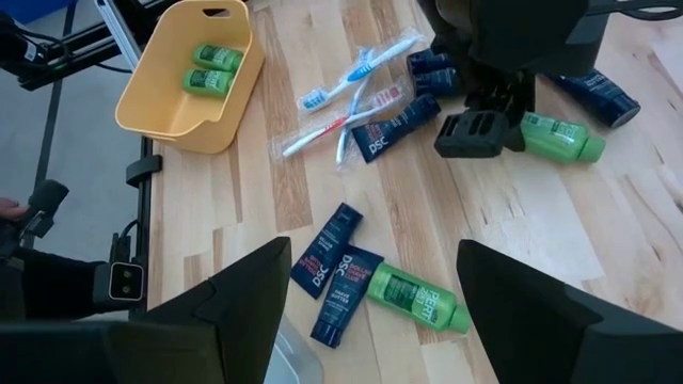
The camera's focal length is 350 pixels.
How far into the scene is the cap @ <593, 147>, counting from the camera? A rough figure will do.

approximately 32 centimeters

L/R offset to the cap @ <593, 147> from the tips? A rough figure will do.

23 centimeters to the right

